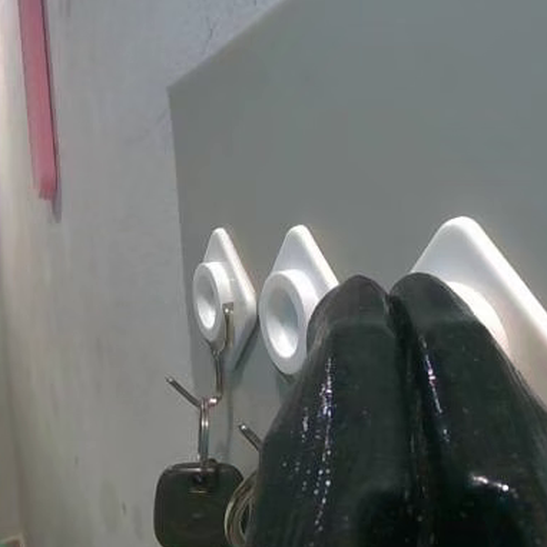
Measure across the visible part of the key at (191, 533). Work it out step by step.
Actual size ≈ 2.6 cm
Opposite edges: (155, 527), (227, 540)
Size in the image = √((227 - 155)² + (540 - 527)²) = 73 px
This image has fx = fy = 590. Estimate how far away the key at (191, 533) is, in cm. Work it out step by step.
Distance from the camera = focal length · actual size / size in the image = 590 · 2.6 / 73 = 21.0 cm
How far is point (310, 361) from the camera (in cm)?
7.4
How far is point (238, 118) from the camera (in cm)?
20.4
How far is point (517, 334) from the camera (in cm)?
10.1
